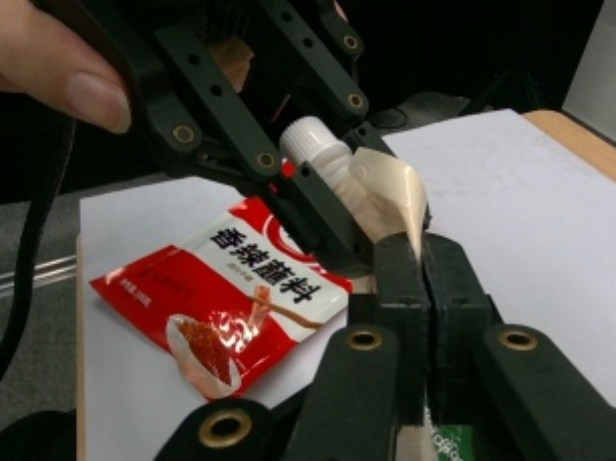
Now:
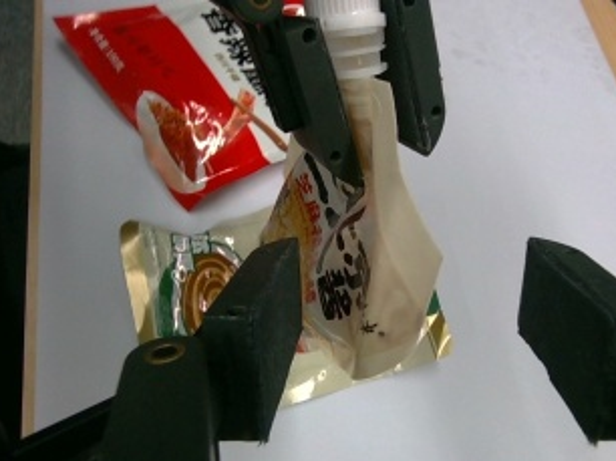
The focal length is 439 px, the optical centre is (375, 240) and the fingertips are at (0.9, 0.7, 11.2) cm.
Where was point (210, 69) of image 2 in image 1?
[225, 278]
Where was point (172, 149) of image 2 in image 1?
[203, 359]
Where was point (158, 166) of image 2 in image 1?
[193, 379]
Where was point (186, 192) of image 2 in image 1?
[223, 396]
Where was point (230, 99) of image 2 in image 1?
[248, 297]
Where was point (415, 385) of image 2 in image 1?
out of view
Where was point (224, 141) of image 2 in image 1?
[250, 335]
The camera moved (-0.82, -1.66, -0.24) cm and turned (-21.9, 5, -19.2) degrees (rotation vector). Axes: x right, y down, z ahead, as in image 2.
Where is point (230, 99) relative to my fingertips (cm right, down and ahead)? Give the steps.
Match in image 1: (248, 297)
Lens distortion: small
Corrected for the turn = (248, 297) rotated by (21.9, -5, 19.2) degrees = (216, 72)
Disparity in y = 72 − 99 = -27 px
Pixels from centre = 72 − 240 = -168 px
Depth = (focal length × move down − pixels from centre × move ahead) ÷ disparity = (439 × (-1.66) − (-168) × (-0.24)) ÷ (-27) = (-728.74 − 40.32) ÷ (-27) = -769.06 ÷ (-27) = 28.5 cm
Right of the camera = (x − centre x) × depth ÷ focal length = (230 − 375) × 28.5 ÷ 439 = -9.4 cm
Down from the camera = (y − centre y) × depth ÷ focal length = (99 − 240) × 28.5 ÷ 439 = -9.2 cm
From the fingertips = (right, down, depth) − fingertips = (-9.4, -9.2, 28.5) − (0.9, 0.7, 11.2) = (-10.3, -9.9, 17.3) cm
Is that point where the fingertips would close? no
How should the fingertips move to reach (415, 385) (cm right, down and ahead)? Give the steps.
Match in image 1: out of view, so can't triangulate
Depth by eye ≈ 27.6 cm
Right of the camera = (x − centre x) × depth ÷ focal length = (415 − 375) × 27.6 ÷ 439 = 2.5 cm
Down from the camera = (y − centre y) × depth ÷ focal length = (385 − 240) × 27.6 ÷ 439 = 9.1 cm
From the fingertips = (right, down, depth) − fingertips = (2.5, 9.1, 27.6) − (0.9, 0.7, 11.2) = (1.6, 8.4, 16.4) cm
Is that point where the fingertips would close? no
